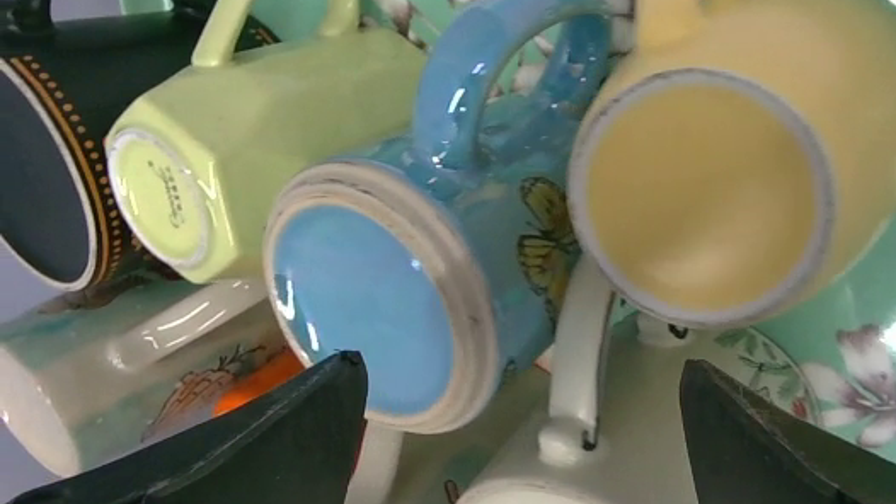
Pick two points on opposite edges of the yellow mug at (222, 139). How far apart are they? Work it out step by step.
Physical size ≈ 12.3 cm
Endpoints: (132, 231), (359, 2)
Size in pixels = √((359 - 132)² + (231 - 2)²) = 322 px
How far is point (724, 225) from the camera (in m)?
0.134
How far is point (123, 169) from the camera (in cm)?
21.8
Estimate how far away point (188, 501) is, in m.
0.079
